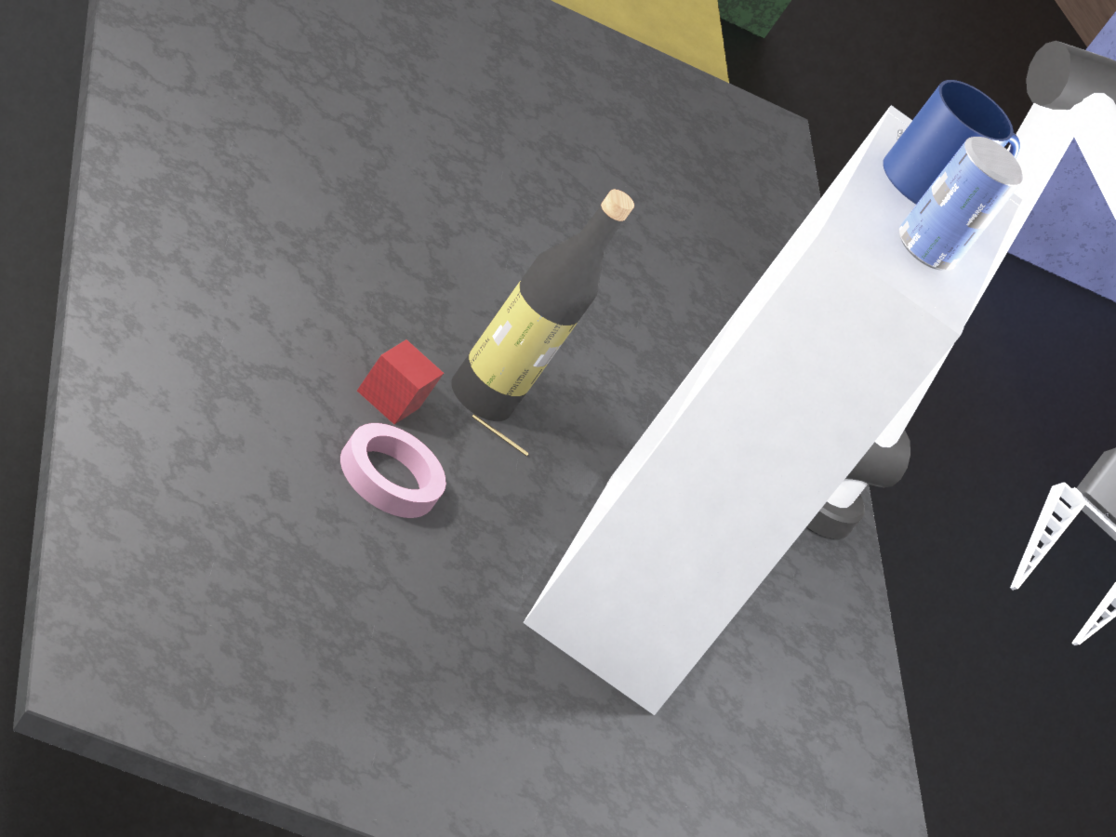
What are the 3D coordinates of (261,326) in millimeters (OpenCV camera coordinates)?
(-314, -97, 3842)

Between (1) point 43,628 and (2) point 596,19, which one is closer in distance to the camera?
(1) point 43,628

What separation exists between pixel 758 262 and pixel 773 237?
0.251 feet

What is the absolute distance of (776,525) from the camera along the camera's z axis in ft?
11.715

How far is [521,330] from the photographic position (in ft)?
12.694

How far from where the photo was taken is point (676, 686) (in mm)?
3692

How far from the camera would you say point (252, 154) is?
406.9cm

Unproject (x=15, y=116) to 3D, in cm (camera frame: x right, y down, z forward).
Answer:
(-76.1, -42.3, 508.4)

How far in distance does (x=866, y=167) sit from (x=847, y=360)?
8.46 inches

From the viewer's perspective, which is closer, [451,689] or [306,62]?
[451,689]

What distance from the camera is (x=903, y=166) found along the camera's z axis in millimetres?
3554

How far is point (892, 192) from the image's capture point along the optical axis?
11.650ft

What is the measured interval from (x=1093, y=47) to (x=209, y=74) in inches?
96.11

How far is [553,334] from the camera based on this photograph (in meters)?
3.869

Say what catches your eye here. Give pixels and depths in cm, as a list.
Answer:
- cube (400, 381): 382.0 cm
- can (961, 203): 343.5 cm

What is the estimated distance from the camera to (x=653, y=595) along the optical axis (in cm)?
365.0

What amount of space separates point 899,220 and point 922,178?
0.057 meters

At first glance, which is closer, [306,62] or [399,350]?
[399,350]
